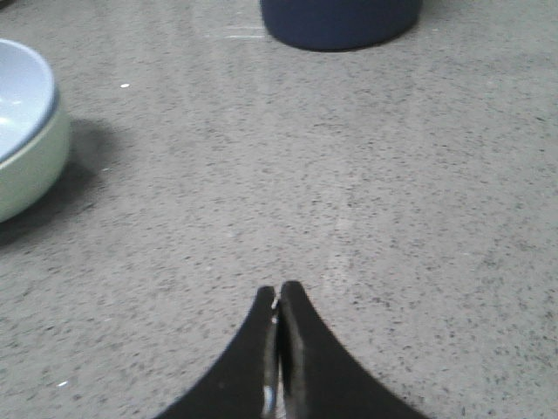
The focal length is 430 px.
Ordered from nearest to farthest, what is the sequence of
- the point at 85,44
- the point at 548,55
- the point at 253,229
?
the point at 253,229 → the point at 548,55 → the point at 85,44

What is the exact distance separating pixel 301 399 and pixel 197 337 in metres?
0.164

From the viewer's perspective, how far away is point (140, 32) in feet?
1.516

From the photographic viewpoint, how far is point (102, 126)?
13.94 inches

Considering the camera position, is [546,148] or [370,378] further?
[546,148]

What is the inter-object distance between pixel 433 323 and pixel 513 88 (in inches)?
8.33

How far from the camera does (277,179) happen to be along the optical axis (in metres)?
0.289

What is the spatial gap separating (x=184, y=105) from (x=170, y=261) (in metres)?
0.160

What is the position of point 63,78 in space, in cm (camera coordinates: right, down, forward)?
(-20.3, -11.5, 41.3)

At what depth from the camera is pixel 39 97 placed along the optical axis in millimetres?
300

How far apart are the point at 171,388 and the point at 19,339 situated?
0.092 metres

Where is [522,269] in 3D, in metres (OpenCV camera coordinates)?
(0.127, 0.036, 0.224)

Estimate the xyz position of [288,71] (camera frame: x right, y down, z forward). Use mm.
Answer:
(10, -113, 379)

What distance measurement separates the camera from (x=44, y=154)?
262 mm

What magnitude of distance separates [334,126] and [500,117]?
0.381 feet

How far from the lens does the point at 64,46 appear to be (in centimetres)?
46.0

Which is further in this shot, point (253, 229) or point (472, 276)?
point (253, 229)

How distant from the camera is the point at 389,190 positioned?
271 millimetres

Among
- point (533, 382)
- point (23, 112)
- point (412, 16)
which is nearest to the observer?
point (533, 382)

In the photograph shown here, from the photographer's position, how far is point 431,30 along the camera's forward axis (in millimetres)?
398

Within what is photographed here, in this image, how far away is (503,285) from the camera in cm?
21.9

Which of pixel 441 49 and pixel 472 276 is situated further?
pixel 441 49

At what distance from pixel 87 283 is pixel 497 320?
0.219 m
